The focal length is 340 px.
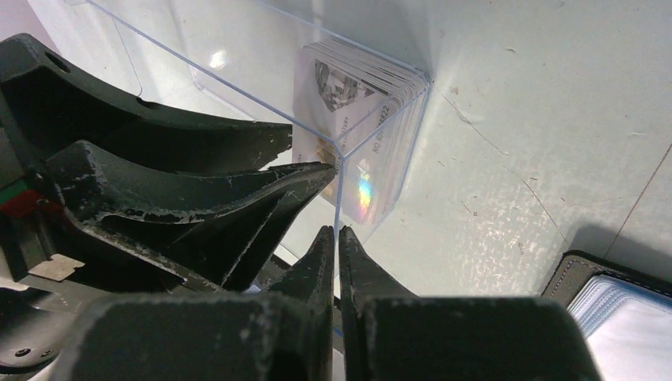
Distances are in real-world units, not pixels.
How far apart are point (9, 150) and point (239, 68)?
0.532 ft

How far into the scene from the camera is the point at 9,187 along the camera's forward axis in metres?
0.079

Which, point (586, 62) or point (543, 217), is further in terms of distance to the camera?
point (543, 217)

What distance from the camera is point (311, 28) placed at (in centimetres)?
16.8

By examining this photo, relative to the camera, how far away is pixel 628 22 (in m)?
0.094

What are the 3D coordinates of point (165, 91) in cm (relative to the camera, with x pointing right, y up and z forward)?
(-17.1, 9.9, 33.3)

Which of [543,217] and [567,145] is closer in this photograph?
[567,145]

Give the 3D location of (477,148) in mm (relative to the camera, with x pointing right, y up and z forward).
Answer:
(60, 19, 148)

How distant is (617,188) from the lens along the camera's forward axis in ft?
0.396

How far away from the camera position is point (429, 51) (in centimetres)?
13.6

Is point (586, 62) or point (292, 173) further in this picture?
point (292, 173)

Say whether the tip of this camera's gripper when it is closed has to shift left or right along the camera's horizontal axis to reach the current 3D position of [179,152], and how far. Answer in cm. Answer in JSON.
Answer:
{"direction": "left", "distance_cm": 6.7}

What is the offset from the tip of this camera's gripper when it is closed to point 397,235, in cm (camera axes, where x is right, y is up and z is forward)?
(3.9, -1.1, 7.5)

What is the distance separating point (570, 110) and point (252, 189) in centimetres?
11.7

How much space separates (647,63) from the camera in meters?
0.097

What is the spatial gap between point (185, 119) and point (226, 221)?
0.046 m

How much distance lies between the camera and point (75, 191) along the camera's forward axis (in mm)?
78

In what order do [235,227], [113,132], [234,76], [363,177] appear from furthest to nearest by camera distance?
[234,76], [363,177], [235,227], [113,132]

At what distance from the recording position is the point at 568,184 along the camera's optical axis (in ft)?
0.430

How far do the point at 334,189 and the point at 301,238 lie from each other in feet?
0.512

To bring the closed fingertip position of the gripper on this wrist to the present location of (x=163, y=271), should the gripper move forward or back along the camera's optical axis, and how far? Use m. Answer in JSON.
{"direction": "back", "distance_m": 0.032}

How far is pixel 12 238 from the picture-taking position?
79 millimetres

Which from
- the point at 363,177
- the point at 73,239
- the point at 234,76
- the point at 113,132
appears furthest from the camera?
the point at 234,76

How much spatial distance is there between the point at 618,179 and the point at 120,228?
15.9 centimetres

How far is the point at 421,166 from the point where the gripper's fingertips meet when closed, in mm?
58

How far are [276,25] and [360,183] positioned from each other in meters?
0.097

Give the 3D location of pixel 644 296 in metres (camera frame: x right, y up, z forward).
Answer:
(0.115, -0.039, 0.127)
